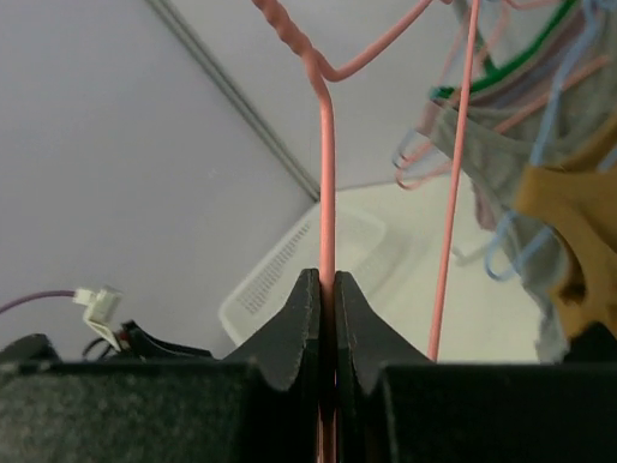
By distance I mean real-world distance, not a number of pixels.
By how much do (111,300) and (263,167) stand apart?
696 mm

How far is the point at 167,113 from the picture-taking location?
3.355 ft

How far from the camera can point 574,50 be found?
0.534 meters

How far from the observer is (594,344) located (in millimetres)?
528

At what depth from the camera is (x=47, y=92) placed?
0.858 m

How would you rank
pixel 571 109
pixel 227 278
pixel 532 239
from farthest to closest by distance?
pixel 227 278 → pixel 532 239 → pixel 571 109

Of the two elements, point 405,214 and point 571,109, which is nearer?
point 571,109

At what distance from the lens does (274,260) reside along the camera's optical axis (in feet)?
3.426

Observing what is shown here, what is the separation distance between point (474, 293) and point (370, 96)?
45.0 cm

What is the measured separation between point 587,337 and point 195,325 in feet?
2.555

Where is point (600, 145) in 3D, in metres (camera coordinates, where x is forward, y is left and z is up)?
(0.396, -0.257, 0.076)

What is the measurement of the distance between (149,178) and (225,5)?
38.2cm

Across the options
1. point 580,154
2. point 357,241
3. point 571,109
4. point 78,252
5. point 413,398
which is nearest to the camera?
point 413,398

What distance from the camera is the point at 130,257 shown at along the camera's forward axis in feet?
3.137

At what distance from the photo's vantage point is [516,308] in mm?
703

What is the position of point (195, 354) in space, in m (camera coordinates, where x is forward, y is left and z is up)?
(0.660, 0.156, -0.170)

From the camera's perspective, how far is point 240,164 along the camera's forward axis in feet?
3.783

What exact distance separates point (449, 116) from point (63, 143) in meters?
0.708

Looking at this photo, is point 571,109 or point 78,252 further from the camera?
point 78,252

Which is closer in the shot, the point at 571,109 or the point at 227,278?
the point at 571,109

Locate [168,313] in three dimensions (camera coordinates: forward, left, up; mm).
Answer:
(1010, 294, -173)

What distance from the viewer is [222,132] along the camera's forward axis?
111.9cm

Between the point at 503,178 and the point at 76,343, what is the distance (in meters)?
0.783
